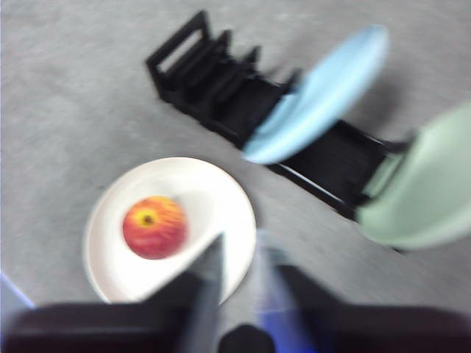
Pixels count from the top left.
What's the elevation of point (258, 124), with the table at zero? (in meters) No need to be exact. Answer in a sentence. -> Its height is 0.02 m.
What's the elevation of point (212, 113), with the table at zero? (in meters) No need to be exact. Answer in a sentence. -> It's 0.03 m up.
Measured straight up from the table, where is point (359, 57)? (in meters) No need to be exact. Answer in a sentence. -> It's 0.19 m up.
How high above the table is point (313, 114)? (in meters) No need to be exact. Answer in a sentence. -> Its height is 0.17 m.
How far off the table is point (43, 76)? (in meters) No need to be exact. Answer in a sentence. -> Its height is 0.00 m.
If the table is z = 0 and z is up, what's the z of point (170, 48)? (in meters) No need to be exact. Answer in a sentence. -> Its height is 0.07 m.
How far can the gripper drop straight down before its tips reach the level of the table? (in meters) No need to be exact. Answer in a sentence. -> The tips are 0.28 m up.
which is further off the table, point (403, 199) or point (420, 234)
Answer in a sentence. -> Point (420, 234) is higher.
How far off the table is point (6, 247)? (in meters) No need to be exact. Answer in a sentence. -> It's 0.00 m up.
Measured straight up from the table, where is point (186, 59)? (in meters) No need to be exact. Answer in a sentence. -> It's 0.05 m up.
